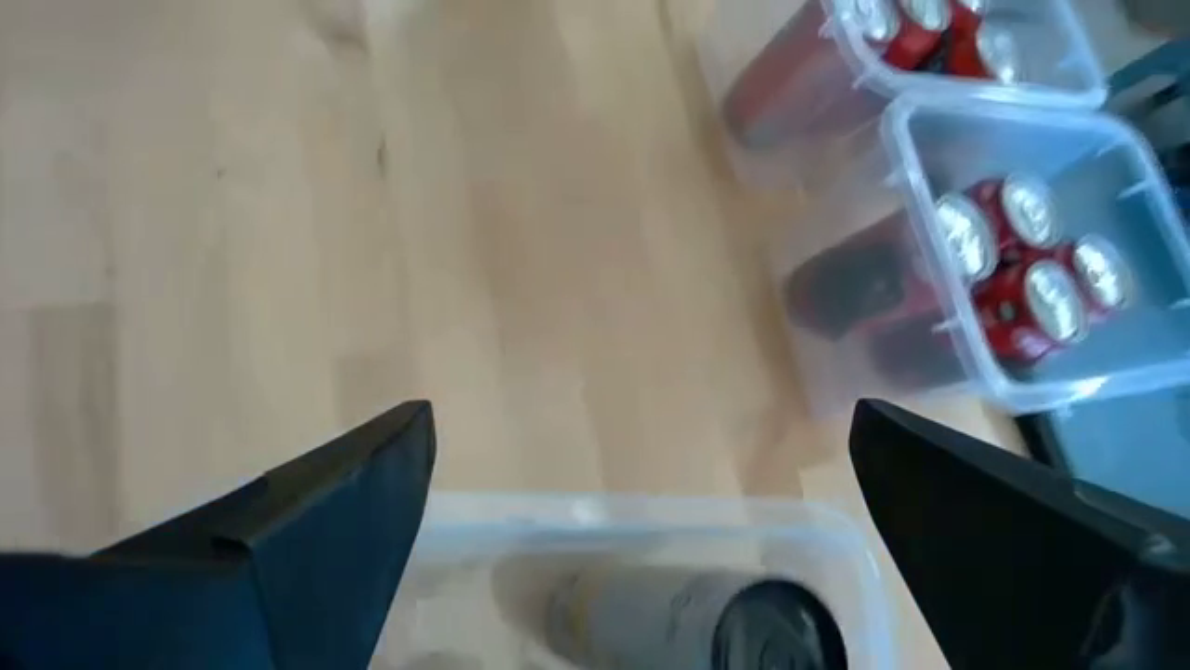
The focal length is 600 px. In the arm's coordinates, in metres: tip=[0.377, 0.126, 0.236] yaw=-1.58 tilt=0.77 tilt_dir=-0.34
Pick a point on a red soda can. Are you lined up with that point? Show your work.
Red soda can: at (1031, 308)
Going straight down, the gripper lands at: (480, 520)
Error right in the image: about 0.318 m
Error up in the image: about 0.127 m
Image right, in the arm's axes = (cos(yaw), sin(yaw)) = (cos(-1.58), sin(-1.58)) = (-0.009, -1.000)
Image up, in the arm's axes = (-sin(yaw), cos(yaw)) = (1.000, -0.009)
Move = error right * image right + error up * image up = 0.318 * (-0.009, -1.000) + 0.127 * (1.000, -0.009) = (0.124, -0.319) m
Target = tip + move = (0.377, 0.126) + (0.124, -0.319) = (0.501, -0.193) m
Distance to move = sqrt(0.124^2 + (-0.319)^2) = 0.342 m
Lined up (within 0.02 m)? 0.342 >= 0.02, so no
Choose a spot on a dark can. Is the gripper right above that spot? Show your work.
Dark can: at (638, 616)
Going straight down, the gripper lands at: (480, 520)
Error right in the image: about 0.056 m
Error up in the image: about -0.042 m
Image right, in the arm's axes = (cos(yaw), sin(yaw)) = (cos(-1.58), sin(-1.58)) = (-0.009, -1.000)
Image up, in the arm's axes = (-sin(yaw), cos(yaw)) = (1.000, -0.009)
Move = error right * image right + error up * image up = 0.056 * (-0.009, -1.000) + (-0.042) * (1.000, -0.009) = (-0.043, -0.056) m
Target = tip + move = (0.377, 0.126) + (-0.043, -0.056) = (0.334, 0.070) m
Distance to move = sqrt((-0.043)^2 + (-0.056)^2) = 0.071 m
Lined up (within 0.02 m)? 0.071 >= 0.02, so no
